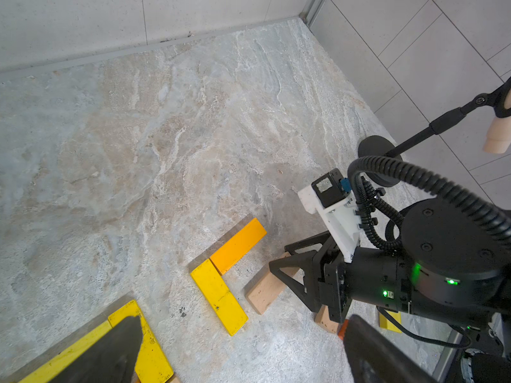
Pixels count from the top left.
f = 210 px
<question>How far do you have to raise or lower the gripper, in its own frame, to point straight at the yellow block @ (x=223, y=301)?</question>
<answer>down 141 millimetres</answer>
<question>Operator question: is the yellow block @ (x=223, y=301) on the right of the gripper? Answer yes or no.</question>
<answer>no</answer>
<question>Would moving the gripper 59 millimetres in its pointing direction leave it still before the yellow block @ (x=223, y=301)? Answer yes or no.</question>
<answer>yes</answer>
